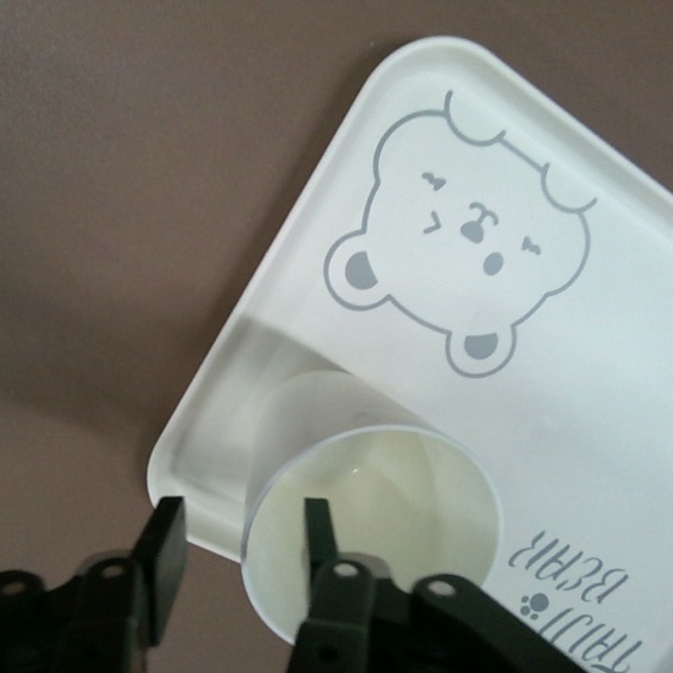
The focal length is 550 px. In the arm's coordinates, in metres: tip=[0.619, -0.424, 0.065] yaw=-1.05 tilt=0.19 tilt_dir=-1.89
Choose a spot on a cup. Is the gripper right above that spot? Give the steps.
Cup: pixel (370, 490)
Spot straight below the gripper: (242, 548)
Gap right in the image ≈ 0.057 m
Gap up in the image ≈ -0.014 m, ignoring height (the point only appears above the landing spot because of the viewpoint)
Image right, in the arm's axes = (cos(yaw), sin(yaw)) = (cos(-1.05), sin(-1.05)) = (0.498, -0.867)
Image up, in the arm's axes = (-sin(yaw), cos(yaw)) = (0.867, 0.498)
Move = gap right × image right + gap up × image up = 0.057 × (0.498, -0.867) + (-0.014) × (0.867, 0.498) = (0.016, -0.056) m
New position = tip + move = (0.619, -0.424) + (0.016, -0.056) = (0.635, -0.480) m
Distance to move = √(0.016² + (-0.056)²) = 0.058 m
Lined up (within 0.02 m)? 0.058 ≥ 0.02, so no
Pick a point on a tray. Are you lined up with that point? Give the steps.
Tray: pixel (609, 366)
Spot straight below the gripper: (242, 548)
Gap right in the image ≈ 0.169 m
Gap up in the image ≈ 0.031 m
Image right, in the arm's axes = (cos(yaw), sin(yaw)) = (cos(-1.05), sin(-1.05)) = (0.498, -0.867)
Image up, in the arm's axes = (-sin(yaw), cos(yaw)) = (0.867, 0.498)
Move = gap right × image right + gap up × image up = 0.169 × (0.498, -0.867) + 0.031 × (0.867, 0.498) = (0.111, -0.131) m
New position = tip + move = (0.619, -0.424) + (0.111, -0.131) = (0.730, -0.555) m
Distance to move = √(0.111² + (-0.131)²) = 0.172 m
Lined up (within 0.02 m)? 0.172 ≥ 0.02, so no
